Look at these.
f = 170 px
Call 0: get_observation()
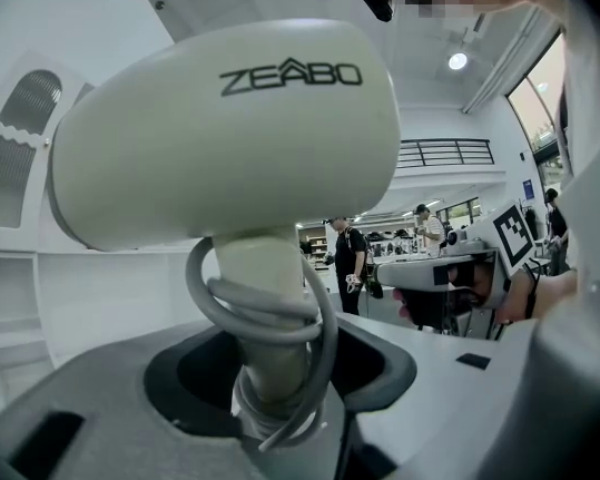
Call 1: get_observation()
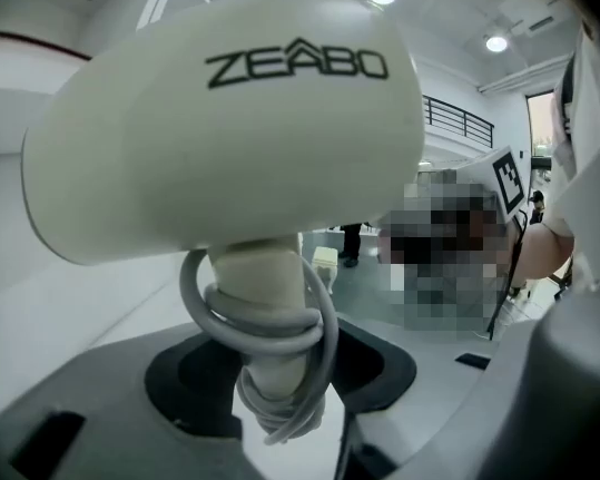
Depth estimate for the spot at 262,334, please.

0.062 m

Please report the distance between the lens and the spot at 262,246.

0.057 m

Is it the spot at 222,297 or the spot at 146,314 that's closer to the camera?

The spot at 222,297

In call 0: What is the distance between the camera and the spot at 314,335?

0.078 m

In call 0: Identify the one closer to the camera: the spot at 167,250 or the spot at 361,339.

The spot at 361,339

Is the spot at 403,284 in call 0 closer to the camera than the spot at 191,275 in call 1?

No

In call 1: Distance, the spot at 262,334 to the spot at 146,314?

0.574 m

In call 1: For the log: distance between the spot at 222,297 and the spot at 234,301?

0.005 m

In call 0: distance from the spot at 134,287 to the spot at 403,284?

1.106 m

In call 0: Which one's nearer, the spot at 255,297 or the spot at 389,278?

The spot at 255,297

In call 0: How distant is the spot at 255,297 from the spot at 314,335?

0.036 m

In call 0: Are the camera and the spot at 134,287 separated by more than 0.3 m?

Yes

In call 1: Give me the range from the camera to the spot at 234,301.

0.060 m

